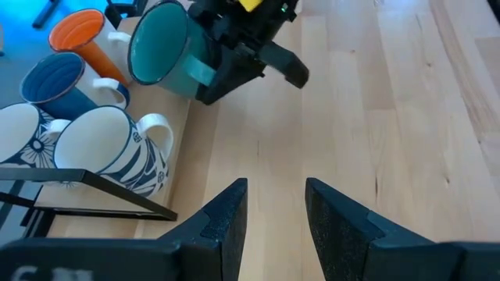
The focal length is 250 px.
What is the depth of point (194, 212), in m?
0.360
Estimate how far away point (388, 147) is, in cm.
35.7
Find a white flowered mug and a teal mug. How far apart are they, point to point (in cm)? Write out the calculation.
White flowered mug: pixel (26, 140), depth ~ 28.1 cm
Teal mug: pixel (170, 51), depth ~ 31.6 cm
Difference across the image ~ 18.8 cm
Depth difference = 31.6 - 28.1 = 3.5 cm
Distance = sqrt(difference across the image**2 + depth difference**2) = sqrt(18.8**2 + 3.5**2) = 19.1 cm
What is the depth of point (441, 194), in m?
0.318
